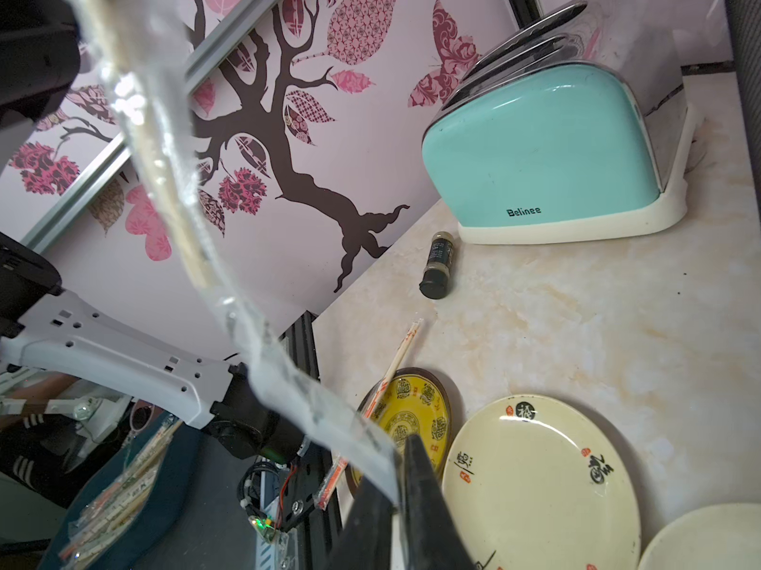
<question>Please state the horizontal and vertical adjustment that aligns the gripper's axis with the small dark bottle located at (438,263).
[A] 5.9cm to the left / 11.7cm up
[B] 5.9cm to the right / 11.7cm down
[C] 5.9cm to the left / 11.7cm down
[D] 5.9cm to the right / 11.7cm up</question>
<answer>B</answer>
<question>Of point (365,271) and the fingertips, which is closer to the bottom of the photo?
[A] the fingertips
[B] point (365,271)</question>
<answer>A</answer>
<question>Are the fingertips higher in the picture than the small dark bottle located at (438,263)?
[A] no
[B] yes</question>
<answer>A</answer>
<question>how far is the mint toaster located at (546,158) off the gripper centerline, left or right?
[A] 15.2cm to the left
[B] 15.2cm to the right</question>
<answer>B</answer>
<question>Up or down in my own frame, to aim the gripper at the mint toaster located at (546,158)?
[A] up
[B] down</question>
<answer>A</answer>
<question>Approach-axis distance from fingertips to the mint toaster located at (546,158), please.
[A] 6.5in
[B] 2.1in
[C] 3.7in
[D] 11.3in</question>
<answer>D</answer>
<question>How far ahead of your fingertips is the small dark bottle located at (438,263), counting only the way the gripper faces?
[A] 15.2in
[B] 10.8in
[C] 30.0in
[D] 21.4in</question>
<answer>A</answer>
